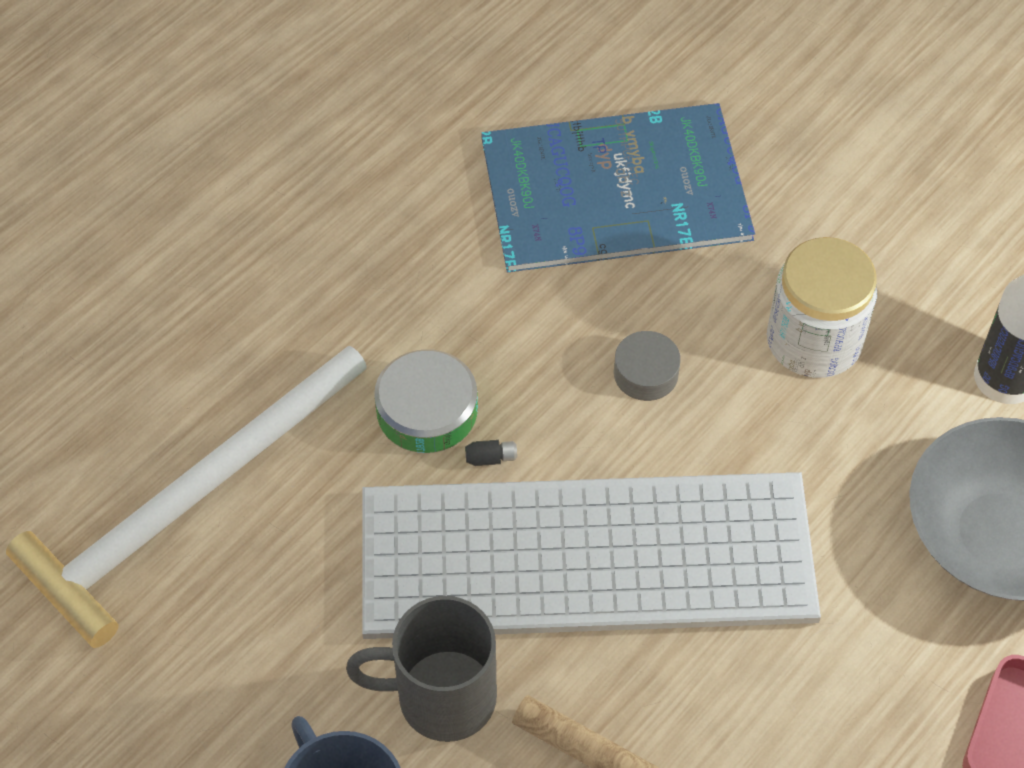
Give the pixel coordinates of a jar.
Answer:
[822,307]

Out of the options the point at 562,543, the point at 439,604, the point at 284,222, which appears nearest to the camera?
the point at 439,604

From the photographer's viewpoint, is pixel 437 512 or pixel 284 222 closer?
pixel 437 512

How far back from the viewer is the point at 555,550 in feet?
5.063

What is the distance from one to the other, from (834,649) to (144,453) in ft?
1.915

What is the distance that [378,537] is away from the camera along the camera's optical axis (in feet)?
5.073

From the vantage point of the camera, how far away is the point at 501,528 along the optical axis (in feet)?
5.088

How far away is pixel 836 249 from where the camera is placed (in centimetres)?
159.1

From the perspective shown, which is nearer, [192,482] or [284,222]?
[192,482]

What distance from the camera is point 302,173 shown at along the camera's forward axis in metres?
1.760

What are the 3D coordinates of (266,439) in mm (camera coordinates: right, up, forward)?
(-202, -46, 1591)

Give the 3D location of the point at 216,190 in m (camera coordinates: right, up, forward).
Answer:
(-0.267, 0.175, 1.750)

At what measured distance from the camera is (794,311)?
1.580m

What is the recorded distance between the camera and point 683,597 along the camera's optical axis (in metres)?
1.518

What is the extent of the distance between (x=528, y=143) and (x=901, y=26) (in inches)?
15.26

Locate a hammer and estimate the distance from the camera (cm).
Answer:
(169, 504), 155.4 cm

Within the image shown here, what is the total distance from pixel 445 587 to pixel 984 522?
0.439 meters

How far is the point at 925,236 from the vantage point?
172.2cm

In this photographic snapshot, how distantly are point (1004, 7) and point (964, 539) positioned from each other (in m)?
0.586
